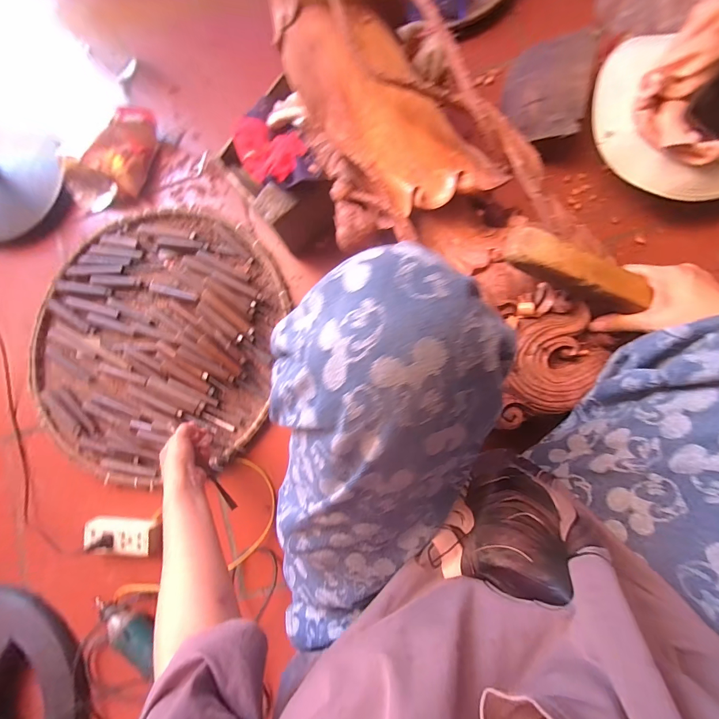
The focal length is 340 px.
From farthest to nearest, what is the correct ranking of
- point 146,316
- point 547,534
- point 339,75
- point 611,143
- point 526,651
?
point 146,316
point 611,143
point 339,75
point 547,534
point 526,651

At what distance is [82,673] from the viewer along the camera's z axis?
1.859ft

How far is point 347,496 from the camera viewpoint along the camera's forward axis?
0.715 ft

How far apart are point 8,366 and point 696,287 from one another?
1070 mm

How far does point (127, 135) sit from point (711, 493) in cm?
96.2

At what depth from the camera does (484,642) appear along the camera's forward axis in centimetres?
21.0

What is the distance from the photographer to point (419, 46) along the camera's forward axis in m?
0.51

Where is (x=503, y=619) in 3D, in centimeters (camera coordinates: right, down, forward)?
(9.3, 16.7, 22.1)

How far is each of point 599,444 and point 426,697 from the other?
0.23 meters

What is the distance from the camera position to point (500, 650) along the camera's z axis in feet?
0.68

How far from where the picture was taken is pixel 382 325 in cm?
17.5

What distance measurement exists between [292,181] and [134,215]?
402mm

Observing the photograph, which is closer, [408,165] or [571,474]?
[571,474]

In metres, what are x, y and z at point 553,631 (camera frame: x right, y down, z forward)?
(0.125, 0.175, 0.221)

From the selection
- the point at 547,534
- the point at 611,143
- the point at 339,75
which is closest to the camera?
the point at 547,534

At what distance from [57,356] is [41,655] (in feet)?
1.71

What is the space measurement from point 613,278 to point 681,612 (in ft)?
0.94

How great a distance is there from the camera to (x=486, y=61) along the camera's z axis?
66.2 cm

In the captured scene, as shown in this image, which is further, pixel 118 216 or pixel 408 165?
pixel 118 216

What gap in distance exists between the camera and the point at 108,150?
662mm

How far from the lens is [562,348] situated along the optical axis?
38.9 centimetres

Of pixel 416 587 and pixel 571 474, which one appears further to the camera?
pixel 571 474

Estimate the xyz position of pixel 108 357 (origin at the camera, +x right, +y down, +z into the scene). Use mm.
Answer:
(-489, -4, 668)
